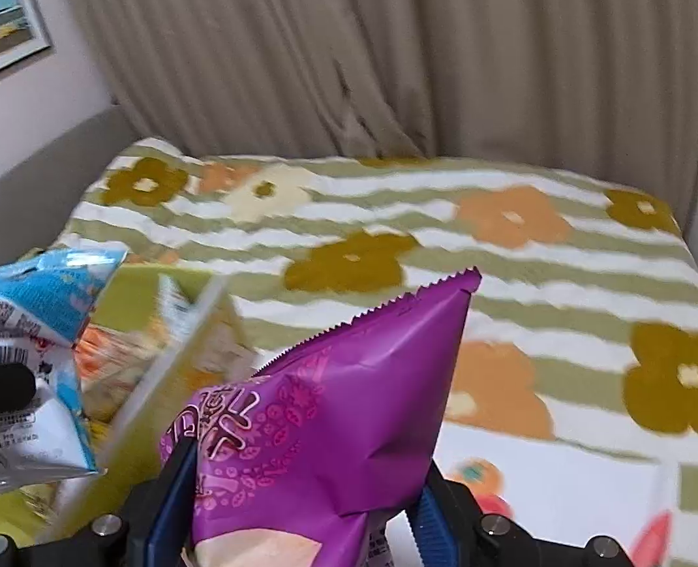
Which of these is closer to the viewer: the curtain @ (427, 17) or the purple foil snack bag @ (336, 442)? Going with the purple foil snack bag.
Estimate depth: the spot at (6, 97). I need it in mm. Its depth is about 966 millimeters.
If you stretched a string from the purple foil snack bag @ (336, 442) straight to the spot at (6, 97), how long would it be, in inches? Around 67.0 inches.
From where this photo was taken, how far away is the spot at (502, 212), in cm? Roughly 91.2 centimeters.
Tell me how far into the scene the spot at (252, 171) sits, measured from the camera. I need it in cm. Somewhere near 128.8 centimeters.
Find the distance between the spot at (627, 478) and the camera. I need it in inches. Looks like 10.2 inches.
